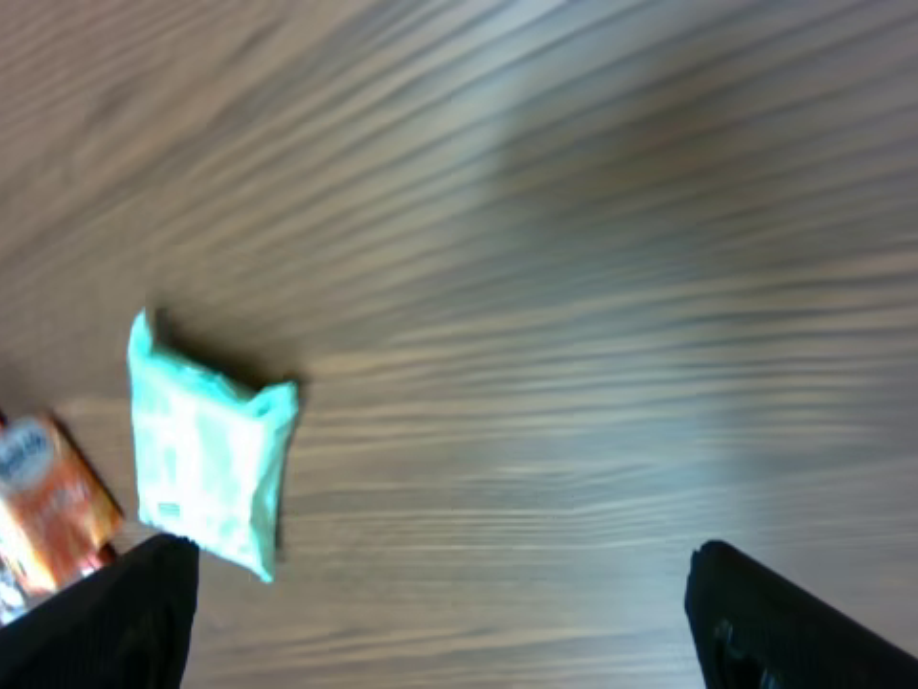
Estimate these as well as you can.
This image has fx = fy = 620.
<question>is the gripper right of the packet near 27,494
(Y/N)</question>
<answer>Y</answer>
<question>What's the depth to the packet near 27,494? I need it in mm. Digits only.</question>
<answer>300</answer>
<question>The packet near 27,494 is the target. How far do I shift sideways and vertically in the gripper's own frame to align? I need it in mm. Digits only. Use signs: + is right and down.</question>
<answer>(-205, 121)</answer>
